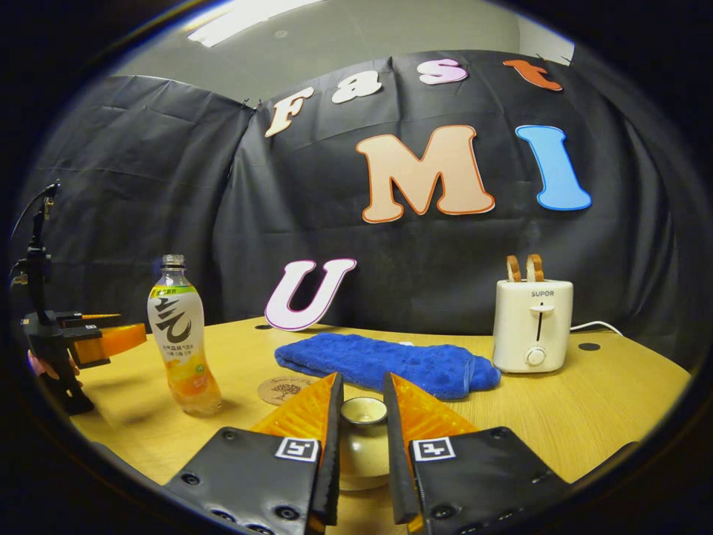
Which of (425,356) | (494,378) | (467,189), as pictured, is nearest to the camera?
(494,378)

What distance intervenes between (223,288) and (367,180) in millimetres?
835

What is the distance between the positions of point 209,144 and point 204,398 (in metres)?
1.338

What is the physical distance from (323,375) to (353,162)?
0.757m

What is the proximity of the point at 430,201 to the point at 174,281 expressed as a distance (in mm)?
652

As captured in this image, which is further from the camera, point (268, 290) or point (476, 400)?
point (268, 290)

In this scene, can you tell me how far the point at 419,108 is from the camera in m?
0.641

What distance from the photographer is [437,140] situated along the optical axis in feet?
2.011

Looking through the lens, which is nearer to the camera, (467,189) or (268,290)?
(467,189)

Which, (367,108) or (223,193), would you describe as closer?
(367,108)

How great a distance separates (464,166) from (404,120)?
0.994ft

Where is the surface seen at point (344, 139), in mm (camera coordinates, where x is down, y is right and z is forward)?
(-558, -50, 789)

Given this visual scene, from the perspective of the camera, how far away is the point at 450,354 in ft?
1.247

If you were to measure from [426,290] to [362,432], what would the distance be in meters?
0.641

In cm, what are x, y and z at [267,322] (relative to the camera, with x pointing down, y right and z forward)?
(23.0, -33.5, 82.5)

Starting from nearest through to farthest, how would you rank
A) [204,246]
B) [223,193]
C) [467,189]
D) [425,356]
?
[425,356] < [467,189] < [204,246] < [223,193]

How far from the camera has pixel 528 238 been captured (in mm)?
528

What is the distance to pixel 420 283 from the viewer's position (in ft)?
2.305

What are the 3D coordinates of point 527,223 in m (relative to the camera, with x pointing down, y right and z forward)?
(-0.144, 0.472, 0.524)

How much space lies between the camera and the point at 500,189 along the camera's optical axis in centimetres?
55.2

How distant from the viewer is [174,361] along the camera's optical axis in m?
0.179

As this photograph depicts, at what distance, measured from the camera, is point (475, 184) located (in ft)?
1.907

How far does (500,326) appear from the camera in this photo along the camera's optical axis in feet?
1.146
